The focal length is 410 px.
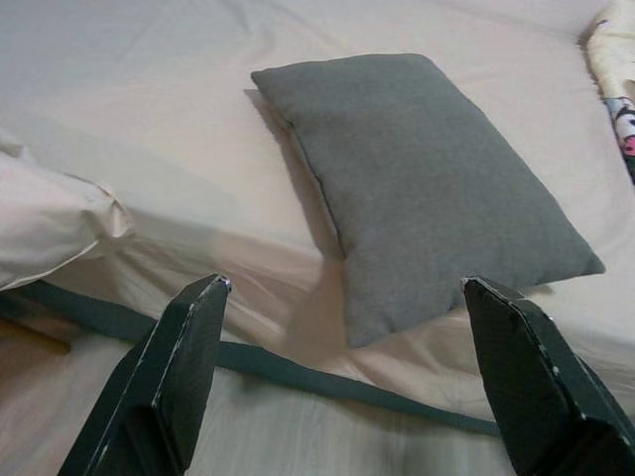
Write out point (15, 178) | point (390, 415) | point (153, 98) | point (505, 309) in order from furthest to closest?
point (390, 415) → point (153, 98) → point (15, 178) → point (505, 309)

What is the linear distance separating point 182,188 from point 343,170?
205 mm

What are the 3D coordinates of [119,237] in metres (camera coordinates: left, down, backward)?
(0.195, 0.000, -0.389)

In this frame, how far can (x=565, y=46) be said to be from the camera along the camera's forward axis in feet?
3.17

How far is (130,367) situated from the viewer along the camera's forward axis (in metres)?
0.07

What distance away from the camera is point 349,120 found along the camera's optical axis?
48.3 cm

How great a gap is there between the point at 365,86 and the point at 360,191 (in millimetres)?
165

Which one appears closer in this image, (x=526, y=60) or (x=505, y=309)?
(x=505, y=309)

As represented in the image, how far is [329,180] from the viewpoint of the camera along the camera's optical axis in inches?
18.15

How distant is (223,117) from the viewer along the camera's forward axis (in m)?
0.58

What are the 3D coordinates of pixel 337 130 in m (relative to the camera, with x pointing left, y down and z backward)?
(-0.020, -0.128, -0.483)

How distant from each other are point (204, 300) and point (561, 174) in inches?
27.33

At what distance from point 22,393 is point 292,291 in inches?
24.77

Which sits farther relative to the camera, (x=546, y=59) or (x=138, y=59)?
(x=546, y=59)

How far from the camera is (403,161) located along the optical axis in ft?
1.47

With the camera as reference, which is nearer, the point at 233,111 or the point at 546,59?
the point at 233,111

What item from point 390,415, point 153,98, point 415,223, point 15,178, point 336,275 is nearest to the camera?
point 15,178

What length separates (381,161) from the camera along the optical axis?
44.9 cm

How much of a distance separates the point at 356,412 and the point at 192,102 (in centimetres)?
64.3

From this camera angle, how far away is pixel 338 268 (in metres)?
0.47

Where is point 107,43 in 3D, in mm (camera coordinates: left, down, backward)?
(346, -314, -650)

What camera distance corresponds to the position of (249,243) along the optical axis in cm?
48.5

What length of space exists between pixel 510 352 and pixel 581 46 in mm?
1175
